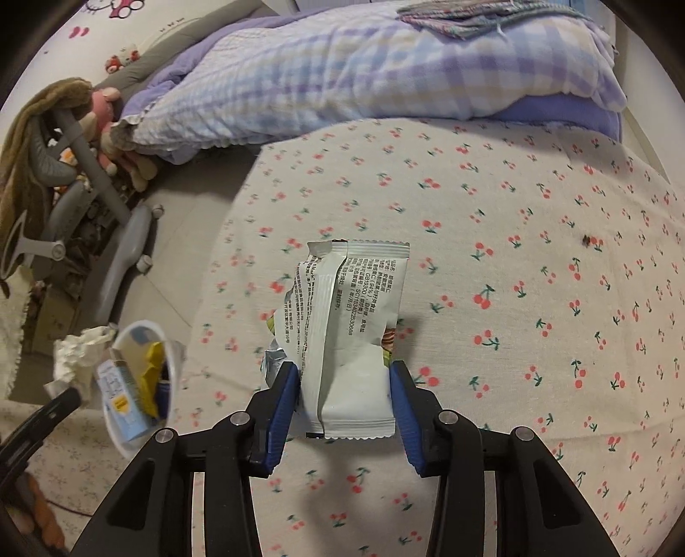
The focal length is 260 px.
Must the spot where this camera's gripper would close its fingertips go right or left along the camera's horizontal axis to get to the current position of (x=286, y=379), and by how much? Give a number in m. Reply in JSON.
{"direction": "left", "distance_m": 0.025}

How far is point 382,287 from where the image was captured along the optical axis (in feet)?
0.407

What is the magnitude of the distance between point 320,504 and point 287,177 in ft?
0.987

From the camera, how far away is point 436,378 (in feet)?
0.485

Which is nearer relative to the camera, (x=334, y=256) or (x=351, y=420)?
(x=351, y=420)

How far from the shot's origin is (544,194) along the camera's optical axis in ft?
0.551

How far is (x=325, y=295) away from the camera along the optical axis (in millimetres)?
119

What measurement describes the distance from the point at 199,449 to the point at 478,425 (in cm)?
14.3

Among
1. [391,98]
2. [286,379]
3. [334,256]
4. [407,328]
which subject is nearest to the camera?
[286,379]

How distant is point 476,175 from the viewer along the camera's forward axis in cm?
19.5

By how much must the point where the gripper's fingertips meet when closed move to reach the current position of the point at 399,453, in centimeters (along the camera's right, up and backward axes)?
(3.1, -5.4, -0.7)

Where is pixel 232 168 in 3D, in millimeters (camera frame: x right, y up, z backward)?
(-447, 533, -890)

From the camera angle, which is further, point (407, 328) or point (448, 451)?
point (407, 328)

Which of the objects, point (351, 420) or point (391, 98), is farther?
point (391, 98)

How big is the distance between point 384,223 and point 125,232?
1148 millimetres

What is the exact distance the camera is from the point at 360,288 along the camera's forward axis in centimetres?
12.3

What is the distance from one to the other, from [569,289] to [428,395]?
14.5 cm

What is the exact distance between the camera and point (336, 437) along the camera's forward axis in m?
0.111

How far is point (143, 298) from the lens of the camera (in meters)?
0.760

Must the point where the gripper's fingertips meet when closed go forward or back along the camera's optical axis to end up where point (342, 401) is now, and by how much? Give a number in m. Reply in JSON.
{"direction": "back", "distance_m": 0.021}

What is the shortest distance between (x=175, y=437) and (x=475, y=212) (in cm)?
22.8

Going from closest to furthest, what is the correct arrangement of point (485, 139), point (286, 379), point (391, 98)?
point (286, 379), point (485, 139), point (391, 98)

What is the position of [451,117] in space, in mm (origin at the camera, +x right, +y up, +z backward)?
(120, 206, -225)

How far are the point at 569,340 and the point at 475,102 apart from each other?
0.241 m

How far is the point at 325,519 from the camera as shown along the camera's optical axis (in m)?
0.128

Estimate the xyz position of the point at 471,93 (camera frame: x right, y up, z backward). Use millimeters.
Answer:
(127, 209, -179)

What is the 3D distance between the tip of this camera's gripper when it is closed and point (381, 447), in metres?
0.056
